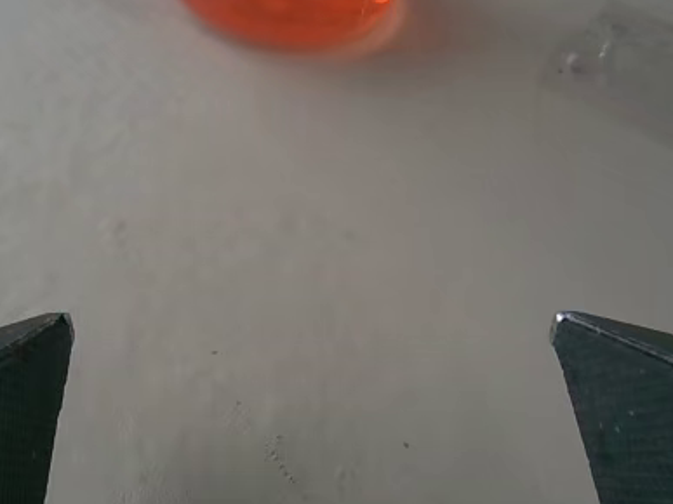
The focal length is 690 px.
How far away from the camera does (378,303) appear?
0.151 m

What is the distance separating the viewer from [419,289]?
0.514ft

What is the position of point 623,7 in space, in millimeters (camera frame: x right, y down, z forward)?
(99, -85, 259)

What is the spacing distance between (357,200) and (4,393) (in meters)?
0.112

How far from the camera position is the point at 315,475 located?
123 mm

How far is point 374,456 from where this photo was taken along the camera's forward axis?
0.420 feet

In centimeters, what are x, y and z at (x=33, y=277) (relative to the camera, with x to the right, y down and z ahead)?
(-6.2, 0.5, 13.4)

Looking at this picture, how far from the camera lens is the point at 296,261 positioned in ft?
0.504

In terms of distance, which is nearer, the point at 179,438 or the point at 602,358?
the point at 602,358

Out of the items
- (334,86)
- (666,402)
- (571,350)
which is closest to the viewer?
(666,402)

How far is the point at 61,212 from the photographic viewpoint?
146mm

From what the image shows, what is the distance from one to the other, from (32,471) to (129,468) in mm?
40

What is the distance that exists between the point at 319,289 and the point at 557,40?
0.138 m

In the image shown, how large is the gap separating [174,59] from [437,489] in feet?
0.432

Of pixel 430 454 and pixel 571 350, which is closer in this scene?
pixel 571 350

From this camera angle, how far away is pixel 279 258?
6.03 inches

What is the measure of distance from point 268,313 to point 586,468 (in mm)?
68

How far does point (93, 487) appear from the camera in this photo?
0.364 feet

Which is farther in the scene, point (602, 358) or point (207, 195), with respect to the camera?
point (207, 195)

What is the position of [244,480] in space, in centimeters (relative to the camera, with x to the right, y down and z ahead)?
(-1.6, 4.1, 11.9)

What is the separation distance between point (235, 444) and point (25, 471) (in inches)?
2.07

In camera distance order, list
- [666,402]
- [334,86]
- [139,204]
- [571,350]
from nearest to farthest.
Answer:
[666,402]
[571,350]
[139,204]
[334,86]

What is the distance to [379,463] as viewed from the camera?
12.8cm
